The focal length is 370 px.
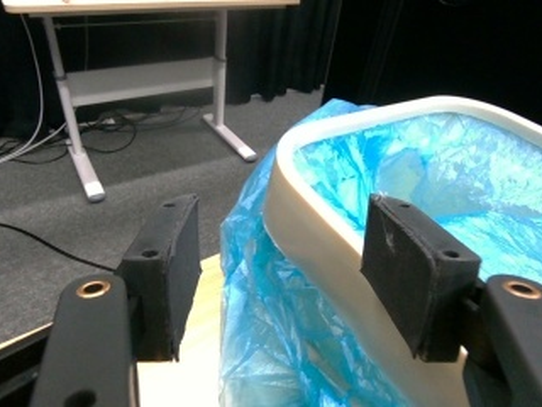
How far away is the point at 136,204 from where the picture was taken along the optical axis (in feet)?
4.867

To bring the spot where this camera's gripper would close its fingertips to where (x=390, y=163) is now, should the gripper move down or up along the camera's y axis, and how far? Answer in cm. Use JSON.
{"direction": "up", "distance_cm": 3.1}

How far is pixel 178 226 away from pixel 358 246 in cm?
4.7

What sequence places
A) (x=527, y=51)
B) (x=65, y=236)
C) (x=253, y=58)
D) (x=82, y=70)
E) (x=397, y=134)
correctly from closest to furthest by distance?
(x=397, y=134)
(x=527, y=51)
(x=65, y=236)
(x=82, y=70)
(x=253, y=58)

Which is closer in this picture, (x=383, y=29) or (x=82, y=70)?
(x=383, y=29)

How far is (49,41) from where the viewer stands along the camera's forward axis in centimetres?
133.4

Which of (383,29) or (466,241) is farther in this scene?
(383,29)

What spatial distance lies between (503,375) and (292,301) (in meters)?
0.085

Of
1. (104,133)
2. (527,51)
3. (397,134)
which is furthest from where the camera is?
(104,133)

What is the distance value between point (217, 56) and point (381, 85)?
0.840 metres

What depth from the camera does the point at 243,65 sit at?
219.6 centimetres

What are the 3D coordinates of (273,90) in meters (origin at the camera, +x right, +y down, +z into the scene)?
(0.012, -0.738, 2.416)

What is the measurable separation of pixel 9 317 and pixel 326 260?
123.9cm

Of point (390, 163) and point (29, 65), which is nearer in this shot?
point (390, 163)

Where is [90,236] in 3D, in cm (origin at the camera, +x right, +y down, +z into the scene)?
(-66.8, 12.2, 131.5)

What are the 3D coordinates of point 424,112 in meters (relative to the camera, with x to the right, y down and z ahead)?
(0.091, -0.054, 0.225)

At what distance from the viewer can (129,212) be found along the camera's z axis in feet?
4.713

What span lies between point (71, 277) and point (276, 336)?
1.228 m

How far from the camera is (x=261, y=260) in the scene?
0.164 m

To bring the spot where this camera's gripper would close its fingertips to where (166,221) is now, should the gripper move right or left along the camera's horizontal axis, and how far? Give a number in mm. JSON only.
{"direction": "left", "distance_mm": 27}

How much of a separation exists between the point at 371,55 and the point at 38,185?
1.435 meters

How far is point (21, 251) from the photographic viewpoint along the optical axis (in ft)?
3.991

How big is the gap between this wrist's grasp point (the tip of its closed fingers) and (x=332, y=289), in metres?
0.035

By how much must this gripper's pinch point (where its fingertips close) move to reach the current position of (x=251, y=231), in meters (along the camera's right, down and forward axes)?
(-0.012, 0.006, 0.064)

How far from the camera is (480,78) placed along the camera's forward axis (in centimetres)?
115.9

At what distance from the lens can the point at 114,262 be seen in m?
1.240

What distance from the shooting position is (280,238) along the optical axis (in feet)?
0.504
